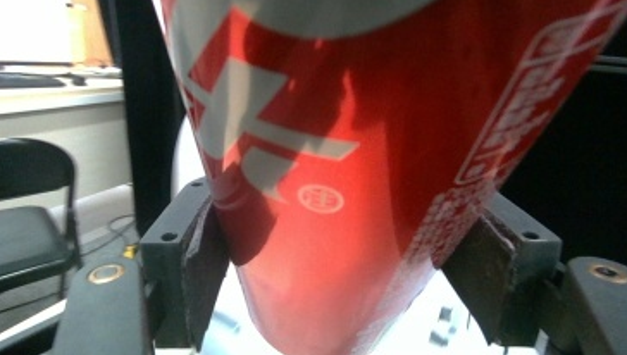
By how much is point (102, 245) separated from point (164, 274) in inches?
75.93

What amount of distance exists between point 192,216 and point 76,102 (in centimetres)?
164.6

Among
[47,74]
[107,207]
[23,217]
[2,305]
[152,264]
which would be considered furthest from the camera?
[107,207]

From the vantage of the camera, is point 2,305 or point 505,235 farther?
point 2,305

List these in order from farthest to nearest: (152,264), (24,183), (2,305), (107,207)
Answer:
(107,207) → (2,305) → (24,183) → (152,264)

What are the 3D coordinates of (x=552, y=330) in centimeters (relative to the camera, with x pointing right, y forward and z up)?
(4.3, 7.0, -2.8)

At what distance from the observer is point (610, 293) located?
2.41 inches

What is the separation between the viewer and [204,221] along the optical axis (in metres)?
0.078

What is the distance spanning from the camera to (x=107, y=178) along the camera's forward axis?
5.564 feet

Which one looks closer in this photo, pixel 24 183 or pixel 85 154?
pixel 24 183

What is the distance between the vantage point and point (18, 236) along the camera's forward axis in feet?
3.288

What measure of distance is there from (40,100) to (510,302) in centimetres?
163.4

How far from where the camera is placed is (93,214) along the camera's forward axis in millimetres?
1712

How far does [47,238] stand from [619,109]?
4.883 ft

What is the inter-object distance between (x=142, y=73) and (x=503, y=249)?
156.6 centimetres

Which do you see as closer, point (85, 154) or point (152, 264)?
point (152, 264)

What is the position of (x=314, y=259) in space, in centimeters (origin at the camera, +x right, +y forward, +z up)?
(0.0, 6.6, -1.4)

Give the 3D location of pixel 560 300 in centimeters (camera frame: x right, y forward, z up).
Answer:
(4.3, 6.7, -2.2)

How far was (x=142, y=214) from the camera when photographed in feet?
5.366

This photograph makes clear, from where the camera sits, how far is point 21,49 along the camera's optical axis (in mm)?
1554

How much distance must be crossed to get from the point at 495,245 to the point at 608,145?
1033 mm

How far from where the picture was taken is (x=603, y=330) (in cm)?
5.4

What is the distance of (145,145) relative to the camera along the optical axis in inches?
58.84
